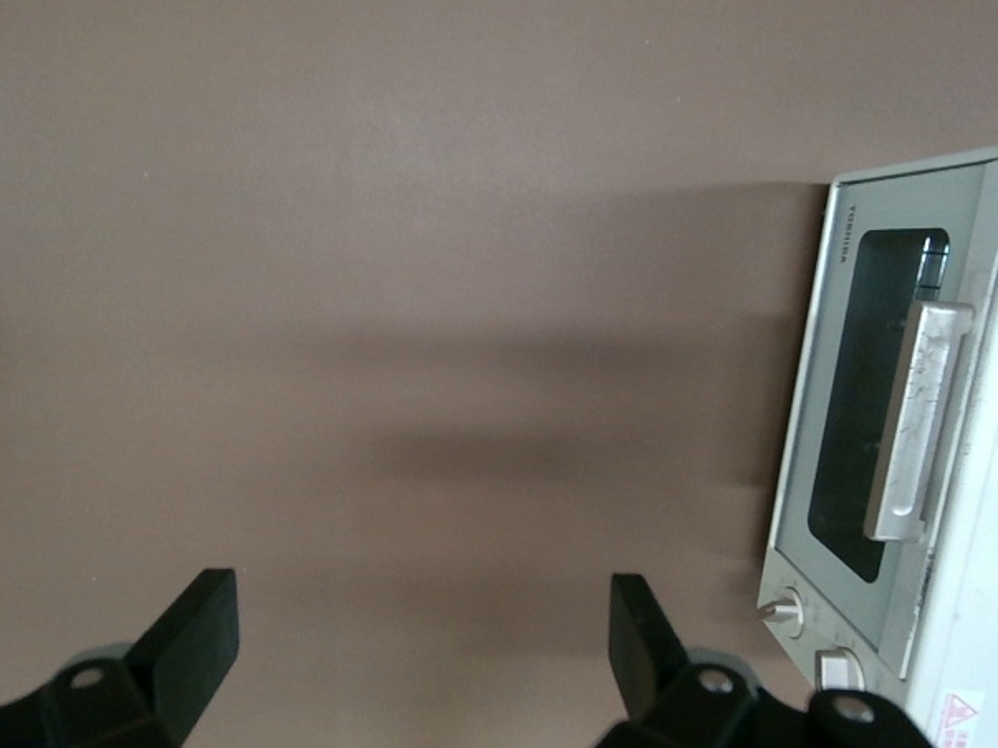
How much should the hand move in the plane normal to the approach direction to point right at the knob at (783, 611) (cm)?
Go 23.9 cm right and 17.9 cm down.
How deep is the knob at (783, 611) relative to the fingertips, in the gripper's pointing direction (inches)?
Around 11.8 in forward.
